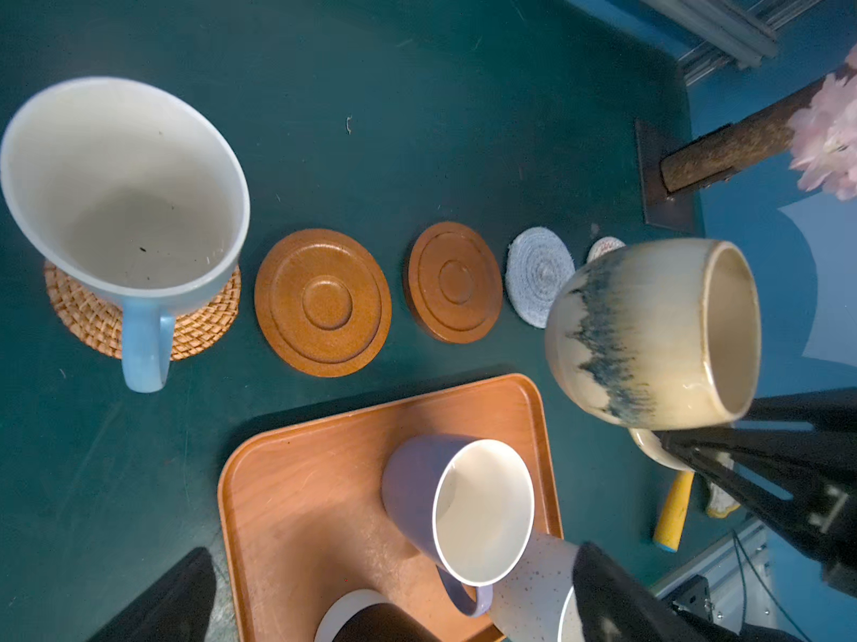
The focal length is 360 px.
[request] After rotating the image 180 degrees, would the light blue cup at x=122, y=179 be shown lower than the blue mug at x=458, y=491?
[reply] yes
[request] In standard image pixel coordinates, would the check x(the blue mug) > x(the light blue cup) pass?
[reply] yes
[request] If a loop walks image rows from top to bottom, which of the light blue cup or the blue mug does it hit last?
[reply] the blue mug
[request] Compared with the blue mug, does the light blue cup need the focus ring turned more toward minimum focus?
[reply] yes
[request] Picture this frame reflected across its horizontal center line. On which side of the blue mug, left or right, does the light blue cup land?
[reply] left
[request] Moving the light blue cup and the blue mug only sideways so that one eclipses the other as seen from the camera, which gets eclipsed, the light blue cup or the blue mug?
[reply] the blue mug
